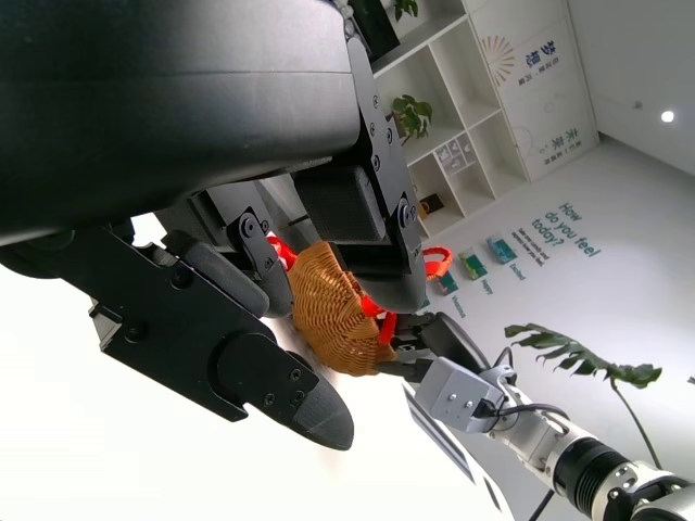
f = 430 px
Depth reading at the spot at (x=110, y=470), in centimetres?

Its depth is about 24.3 cm.

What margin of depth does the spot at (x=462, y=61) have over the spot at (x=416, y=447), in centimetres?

301.7 cm farther.

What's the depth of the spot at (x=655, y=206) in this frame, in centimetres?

Its depth is about 320.1 cm.

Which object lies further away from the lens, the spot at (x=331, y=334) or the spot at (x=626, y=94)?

I'd go with the spot at (x=626, y=94).

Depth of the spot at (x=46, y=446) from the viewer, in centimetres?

Around 22.0 cm.

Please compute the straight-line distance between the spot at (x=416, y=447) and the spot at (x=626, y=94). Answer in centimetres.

approx 368.3 cm

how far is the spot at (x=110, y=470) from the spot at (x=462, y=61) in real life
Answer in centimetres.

The distance is about 417.7 cm.

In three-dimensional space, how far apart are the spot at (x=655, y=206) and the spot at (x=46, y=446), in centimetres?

387.4 cm

